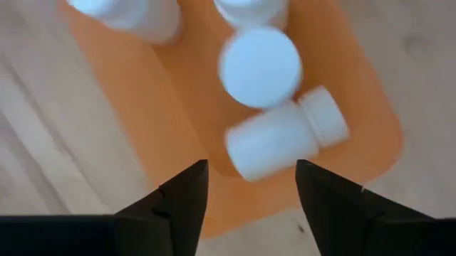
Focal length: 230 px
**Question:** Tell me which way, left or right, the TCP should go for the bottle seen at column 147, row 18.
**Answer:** Left

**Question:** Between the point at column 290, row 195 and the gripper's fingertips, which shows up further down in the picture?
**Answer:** The point at column 290, row 195

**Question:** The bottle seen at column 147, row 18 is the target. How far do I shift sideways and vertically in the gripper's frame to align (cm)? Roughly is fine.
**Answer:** Left: 6 centimeters; up: 7 centimeters

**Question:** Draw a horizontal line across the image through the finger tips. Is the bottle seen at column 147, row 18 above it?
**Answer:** Yes

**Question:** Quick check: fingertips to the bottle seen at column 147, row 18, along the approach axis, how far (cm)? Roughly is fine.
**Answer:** Roughly 5 centimeters

